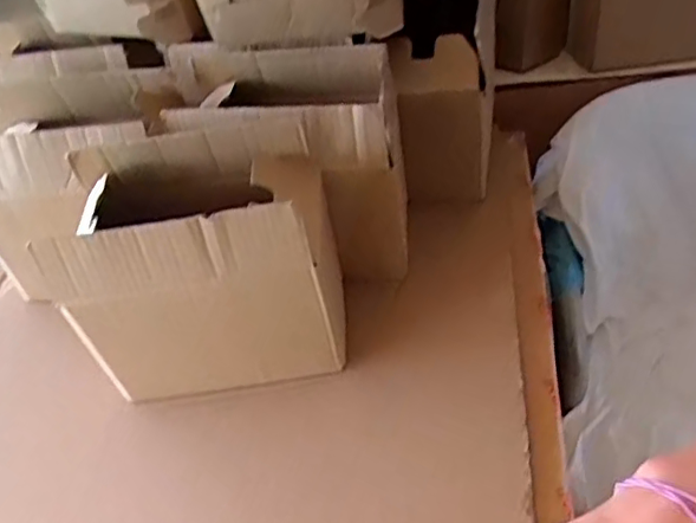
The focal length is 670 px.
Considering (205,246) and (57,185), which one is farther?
(57,185)

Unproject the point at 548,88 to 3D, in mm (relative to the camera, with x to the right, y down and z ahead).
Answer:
(310, -267, 1028)

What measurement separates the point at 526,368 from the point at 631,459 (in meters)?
0.340

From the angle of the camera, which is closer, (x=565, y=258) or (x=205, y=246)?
(x=205, y=246)

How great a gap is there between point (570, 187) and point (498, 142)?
0.444 ft

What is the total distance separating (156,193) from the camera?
65.8 centimetres

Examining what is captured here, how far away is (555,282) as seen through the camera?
97.4 centimetres

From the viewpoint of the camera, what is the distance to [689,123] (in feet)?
3.348

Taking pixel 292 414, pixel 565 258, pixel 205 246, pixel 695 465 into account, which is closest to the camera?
pixel 695 465

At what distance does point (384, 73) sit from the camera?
69.5cm

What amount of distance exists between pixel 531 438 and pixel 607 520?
0.314m

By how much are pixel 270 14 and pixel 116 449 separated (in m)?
0.467

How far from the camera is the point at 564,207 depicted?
3.190 ft

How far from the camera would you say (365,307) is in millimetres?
711

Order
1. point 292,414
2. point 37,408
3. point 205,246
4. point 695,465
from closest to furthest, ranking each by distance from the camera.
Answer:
1. point 695,465
2. point 205,246
3. point 292,414
4. point 37,408

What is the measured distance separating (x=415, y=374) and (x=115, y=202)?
0.341 metres

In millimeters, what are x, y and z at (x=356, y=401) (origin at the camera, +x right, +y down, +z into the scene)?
(8, 135, 642)

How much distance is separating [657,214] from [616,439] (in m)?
0.344

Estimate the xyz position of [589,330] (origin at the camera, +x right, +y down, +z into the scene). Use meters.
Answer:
(0.364, 0.104, 1.007)

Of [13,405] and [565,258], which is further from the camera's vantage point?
[565,258]

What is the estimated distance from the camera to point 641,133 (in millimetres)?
994

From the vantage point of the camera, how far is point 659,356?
1.050 m

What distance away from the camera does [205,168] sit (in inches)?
25.16
